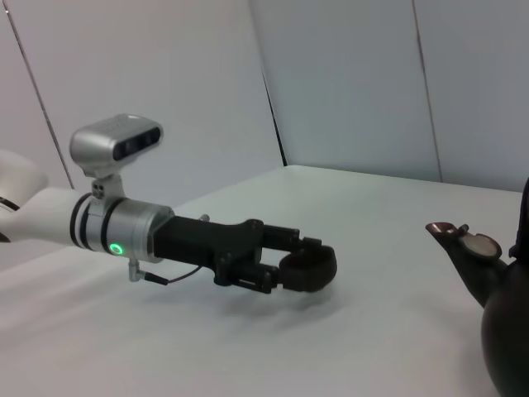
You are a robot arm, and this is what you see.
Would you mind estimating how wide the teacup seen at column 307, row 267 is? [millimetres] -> 51mm.
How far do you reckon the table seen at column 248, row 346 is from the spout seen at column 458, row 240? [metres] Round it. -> 0.19m.
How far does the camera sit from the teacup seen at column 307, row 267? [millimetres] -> 431mm.
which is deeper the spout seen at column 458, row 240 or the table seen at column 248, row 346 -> The table.
